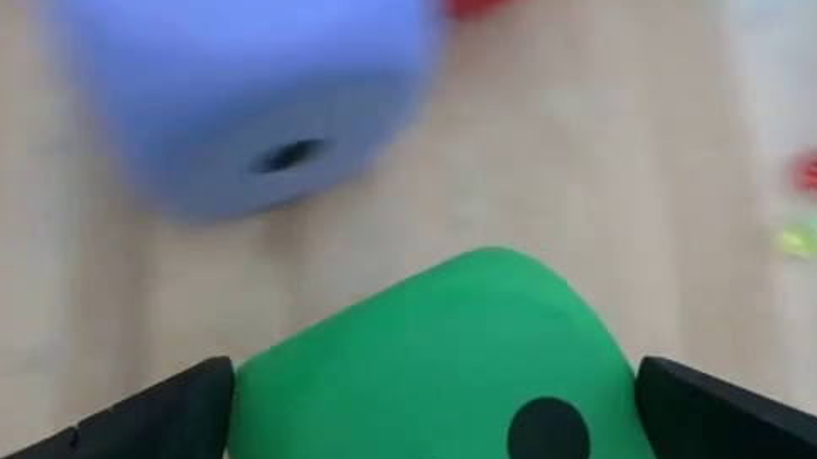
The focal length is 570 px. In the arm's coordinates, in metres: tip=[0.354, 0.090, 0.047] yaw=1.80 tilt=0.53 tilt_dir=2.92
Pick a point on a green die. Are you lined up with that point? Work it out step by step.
Green die: at (449, 412)
Going straight down, the gripper lands at: (435, 393)
Offset right in the picture ≈ -0.002 m
Offset up in the picture ≈ -0.003 m
Picture right, in the arm's axes = (cos(yaw), sin(yaw)) = (cos(1.80), sin(1.80)) = (-0.227, 0.974)
Picture up, in the arm's axes = (-sin(yaw), cos(yaw)) = (-0.974, -0.227)
Move = offset right * picture right + offset up * picture up = -0.002 * (-0.227, 0.974) + (-0.003) * (-0.974, -0.227) = (0.003, -0.001) m
Target = tip + move = (0.354, 0.090) + (0.003, -0.001) = (0.357, 0.089) m
Distance to move = sqrt(0.003^2 + (-0.001)^2) = 0.003 m
Lined up (within 0.02 m)? 0.003 < 0.02, so yes
